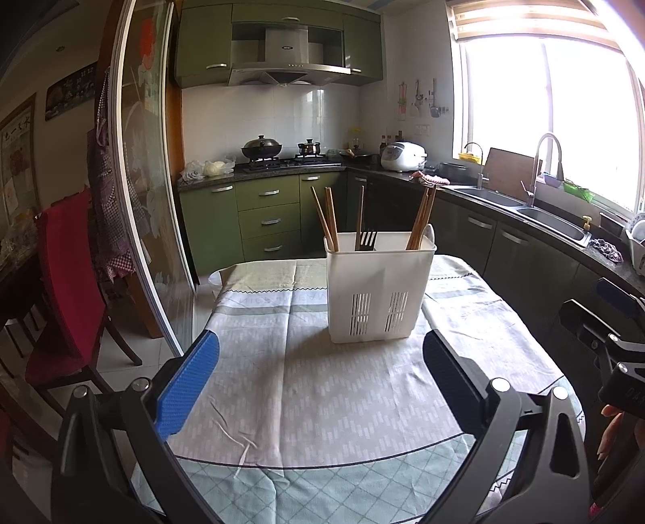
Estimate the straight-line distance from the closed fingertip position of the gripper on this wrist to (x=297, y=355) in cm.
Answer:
24.2

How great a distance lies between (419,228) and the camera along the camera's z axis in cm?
33.1

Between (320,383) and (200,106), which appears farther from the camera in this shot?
(200,106)

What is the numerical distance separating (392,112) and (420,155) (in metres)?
0.667

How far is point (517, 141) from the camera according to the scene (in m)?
1.060

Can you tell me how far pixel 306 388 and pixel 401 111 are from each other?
7.273 feet

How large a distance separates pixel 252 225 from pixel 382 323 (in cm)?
158.1

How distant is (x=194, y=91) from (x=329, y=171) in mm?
1406

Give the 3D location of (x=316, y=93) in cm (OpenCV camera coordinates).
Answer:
(-3.6, -162.3, 195.9)

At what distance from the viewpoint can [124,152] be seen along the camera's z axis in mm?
570

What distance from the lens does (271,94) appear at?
71.30 inches

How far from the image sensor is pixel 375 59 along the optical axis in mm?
1611

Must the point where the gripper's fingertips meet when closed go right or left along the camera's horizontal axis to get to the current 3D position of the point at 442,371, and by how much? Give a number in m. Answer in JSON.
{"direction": "right", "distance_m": 0.050}

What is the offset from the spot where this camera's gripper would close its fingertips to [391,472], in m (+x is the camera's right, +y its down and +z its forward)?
(0.075, 0.185, 0.055)

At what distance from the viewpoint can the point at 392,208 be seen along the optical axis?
4.788 feet

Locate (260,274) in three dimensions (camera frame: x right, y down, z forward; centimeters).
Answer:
(-13.7, 2.3, 55.7)

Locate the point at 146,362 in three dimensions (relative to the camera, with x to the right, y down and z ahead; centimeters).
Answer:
(-100.1, 56.6, 108.4)

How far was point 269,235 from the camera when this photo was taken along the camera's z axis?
1.858 m

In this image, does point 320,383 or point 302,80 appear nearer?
point 320,383

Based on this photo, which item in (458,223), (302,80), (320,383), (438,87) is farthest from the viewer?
(302,80)

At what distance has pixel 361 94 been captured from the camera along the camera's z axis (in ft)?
6.820

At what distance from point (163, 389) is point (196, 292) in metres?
1.873

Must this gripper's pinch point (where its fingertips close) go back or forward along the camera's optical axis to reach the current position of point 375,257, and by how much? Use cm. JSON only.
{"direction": "forward", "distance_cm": 16.1}

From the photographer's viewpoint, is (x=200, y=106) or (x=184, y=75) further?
(x=200, y=106)

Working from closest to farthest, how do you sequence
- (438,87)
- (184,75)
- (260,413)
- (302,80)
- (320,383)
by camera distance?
(260,413) → (320,383) → (184,75) → (438,87) → (302,80)

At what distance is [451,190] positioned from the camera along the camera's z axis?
3.504 feet

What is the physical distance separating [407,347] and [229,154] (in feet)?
6.943
